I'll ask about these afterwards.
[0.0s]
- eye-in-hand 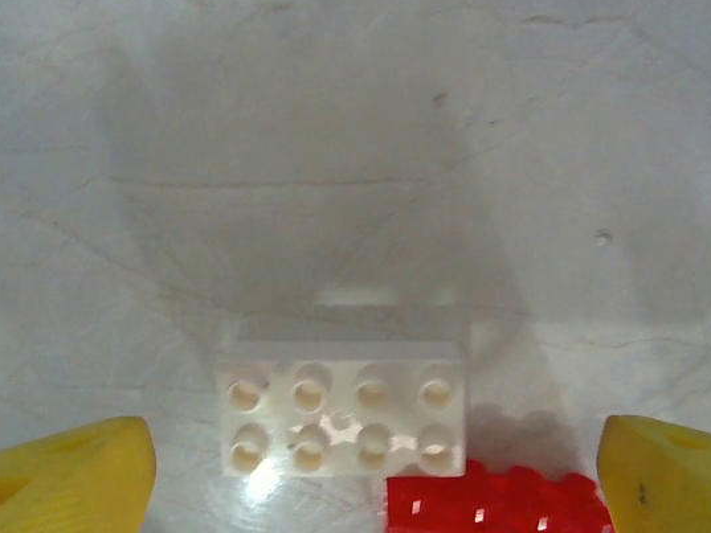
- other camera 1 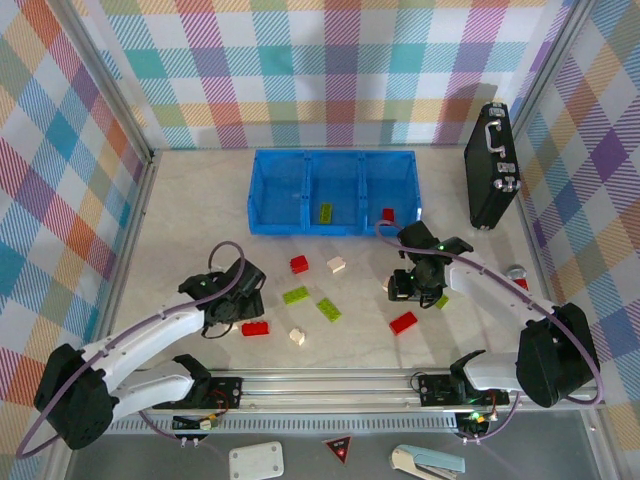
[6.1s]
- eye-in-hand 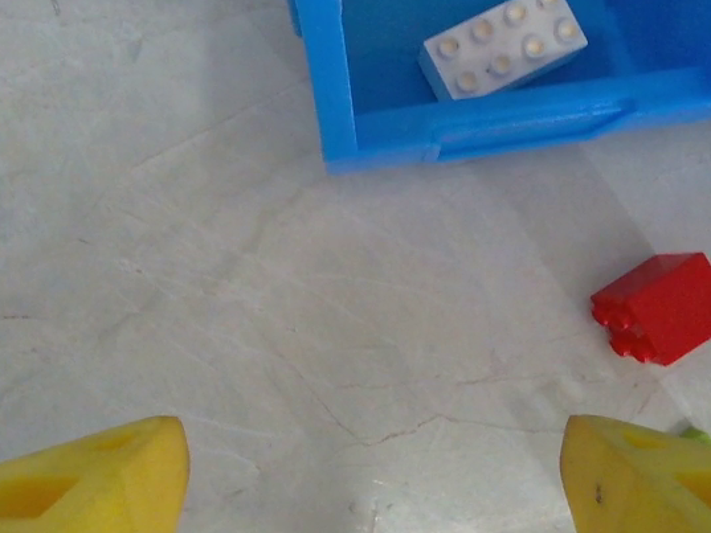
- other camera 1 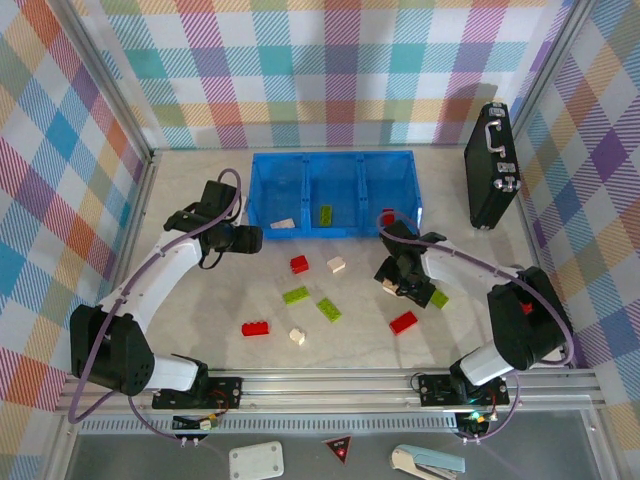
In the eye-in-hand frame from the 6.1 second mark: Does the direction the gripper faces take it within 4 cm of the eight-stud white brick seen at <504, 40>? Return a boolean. false
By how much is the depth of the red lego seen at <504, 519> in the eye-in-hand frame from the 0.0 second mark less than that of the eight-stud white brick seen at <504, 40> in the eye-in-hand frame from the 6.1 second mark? 8.5 cm
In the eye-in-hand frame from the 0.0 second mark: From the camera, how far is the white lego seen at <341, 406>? approx. 13.2 cm
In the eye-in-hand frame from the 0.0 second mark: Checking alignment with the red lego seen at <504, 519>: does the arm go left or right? right
